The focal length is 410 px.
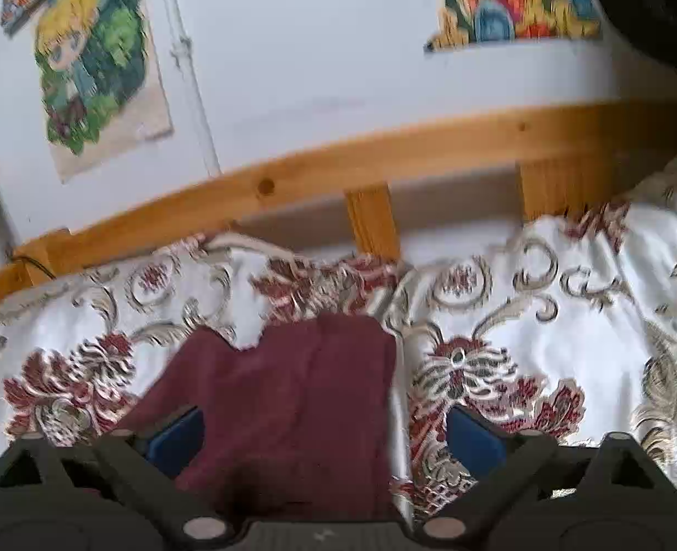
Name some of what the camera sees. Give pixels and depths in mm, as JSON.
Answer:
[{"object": "bedspread", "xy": [569, 315], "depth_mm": 269}, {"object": "rail", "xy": [377, 155], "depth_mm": 414}]

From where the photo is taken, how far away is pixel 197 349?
1.164ft

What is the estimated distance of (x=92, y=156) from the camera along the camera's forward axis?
1.801 feet

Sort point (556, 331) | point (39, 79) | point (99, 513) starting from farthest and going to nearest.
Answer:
point (39, 79)
point (556, 331)
point (99, 513)

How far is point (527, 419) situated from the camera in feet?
0.699

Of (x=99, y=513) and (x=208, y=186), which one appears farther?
(x=208, y=186)

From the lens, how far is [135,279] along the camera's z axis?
0.428 meters

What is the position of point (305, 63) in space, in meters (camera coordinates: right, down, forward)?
(-0.039, -0.262, 0.456)

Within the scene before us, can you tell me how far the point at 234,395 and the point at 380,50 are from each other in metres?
0.406

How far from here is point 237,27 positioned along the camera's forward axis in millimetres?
451

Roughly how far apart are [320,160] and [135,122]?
307mm

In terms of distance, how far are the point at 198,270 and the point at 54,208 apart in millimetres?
403

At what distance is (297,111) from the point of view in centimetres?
47.9

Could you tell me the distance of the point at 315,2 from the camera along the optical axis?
1.390 feet

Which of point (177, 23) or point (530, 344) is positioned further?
point (177, 23)

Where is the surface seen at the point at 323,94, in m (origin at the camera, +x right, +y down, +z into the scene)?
(-0.017, -0.222, 0.465)

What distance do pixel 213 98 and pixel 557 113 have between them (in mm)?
417

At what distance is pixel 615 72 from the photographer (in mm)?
372
